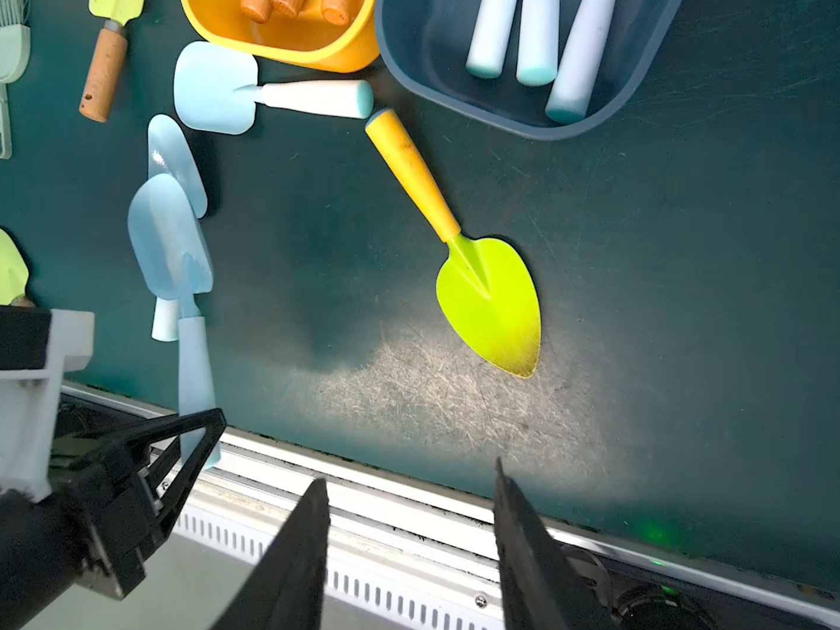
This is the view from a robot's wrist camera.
How far is the held blue shovel at (171, 243) displaced sideways from the gripper fingers? Answer in m. Reply in plain English. 0.197 metres to the left to line up with the held blue shovel at (171, 243).
how much further does the gripper need to advance to be level with the held blue shovel at (171, 243)
Answer in m. Reply in plain English. Estimated 0.241 metres.
